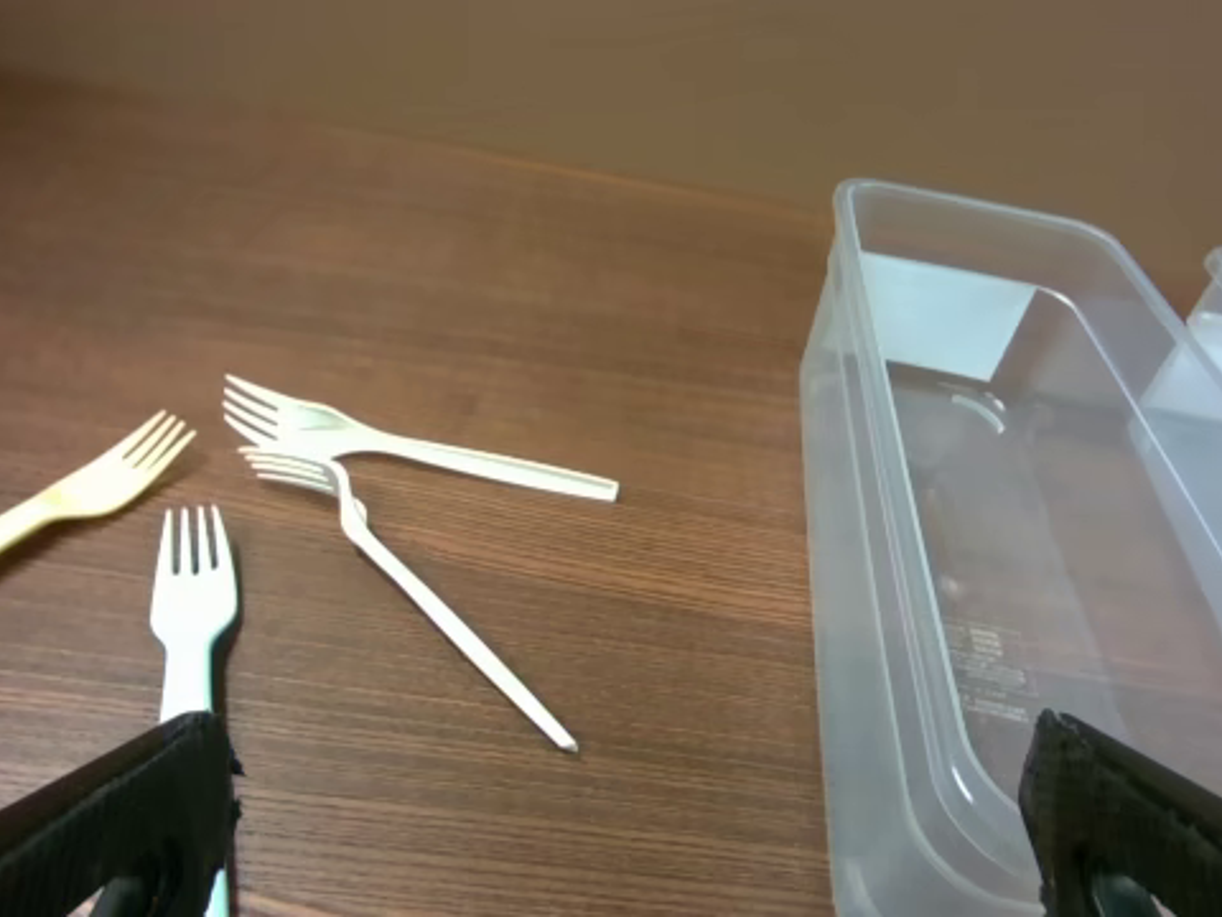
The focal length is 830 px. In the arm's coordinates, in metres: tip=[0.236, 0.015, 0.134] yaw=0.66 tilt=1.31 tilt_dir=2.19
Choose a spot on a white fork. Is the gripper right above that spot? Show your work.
White fork: pixel (271, 419)
Spot straight below the gripper: below the picture
Error right in the picture ≈ -0.131 m
Error up in the picture ≈ 0.223 m
Picture right, in the arm's axes = (cos(yaw), sin(yaw)) = (cos(0.66), sin(0.66)) = (0.790, 0.613)
Picture up, in the arm's axes = (-sin(yaw), cos(yaw)) = (-0.613, 0.790)
Move = error right × picture right + error up × picture up = -0.131 × (0.790, 0.613) + 0.223 × (-0.613, 0.790) = (-0.240, 0.096) m
Goal = tip + move = (0.236, 0.015) + (-0.240, 0.096) = (-0.004, 0.111) m
Distance to move = √((-0.240)² + 0.096²) = 0.258 m
Lined up (within 0.02 m)? 0.258 ≥ 0.02, so no
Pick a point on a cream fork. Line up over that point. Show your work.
Cream fork: pixel (113, 480)
Spot straight below the gripper: below the picture
Error right in the picture ≈ -0.173 m
Error up in the picture ≈ 0.175 m
Picture right, in the arm's axes = (cos(yaw), sin(yaw)) = (cos(0.66), sin(0.66)) = (0.790, 0.613)
Picture up, in the arm's axes = (-sin(yaw), cos(yaw)) = (-0.613, 0.790)
Move = error right × picture right + error up × picture up = -0.173 × (0.790, 0.613) + 0.175 × (-0.613, 0.790) = (-0.244, 0.032) m
Goal = tip + move = (0.236, 0.015) + (-0.244, 0.032) = (-0.008, 0.047) m
Distance to move = √((-0.244)² + 0.032²) = 0.246 m
Lined up to begin with (within 0.02 m)? 0.246 ≥ 0.02, so no
